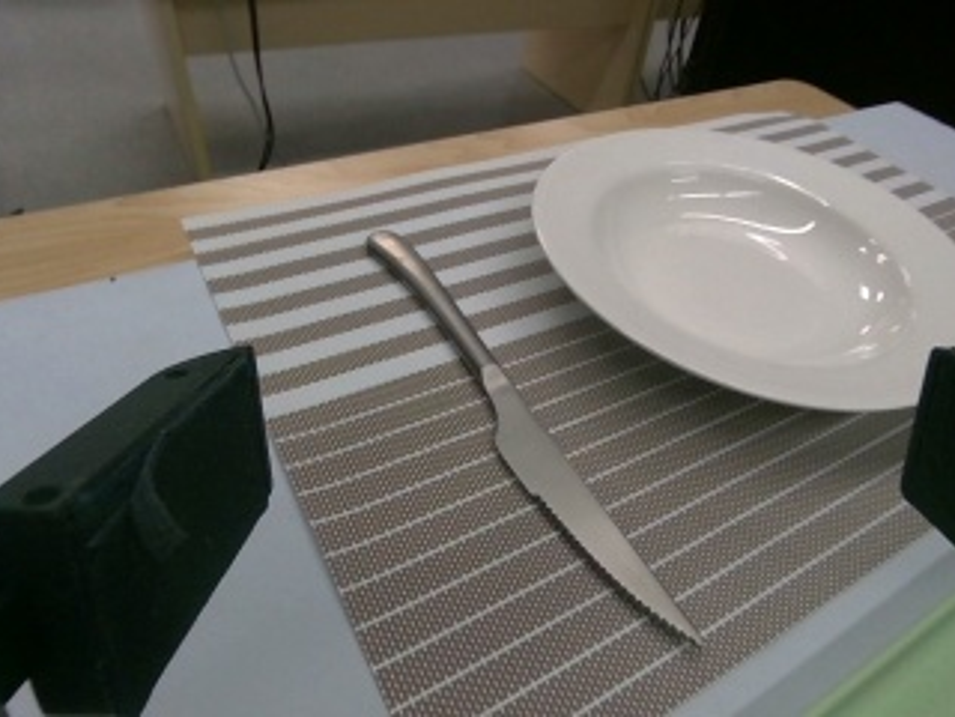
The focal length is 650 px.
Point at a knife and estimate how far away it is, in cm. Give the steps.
Location: (532, 455)
Edges: (505, 462), (544, 434)
Apparent size = sqrt((544 - 505)^2 + (462 - 434)^2) = 48 px
Physical size: about 1.9 cm
Distance = focal length * physical size / apparent size = 650 * 1.9 / 48 = 25.7 cm
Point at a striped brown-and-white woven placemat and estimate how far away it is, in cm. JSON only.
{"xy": [741, 485], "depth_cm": 24.6}
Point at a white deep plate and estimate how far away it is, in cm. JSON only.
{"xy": [750, 261], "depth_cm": 34.3}
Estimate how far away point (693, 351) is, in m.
0.249
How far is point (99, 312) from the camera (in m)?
0.272
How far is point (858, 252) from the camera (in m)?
0.335
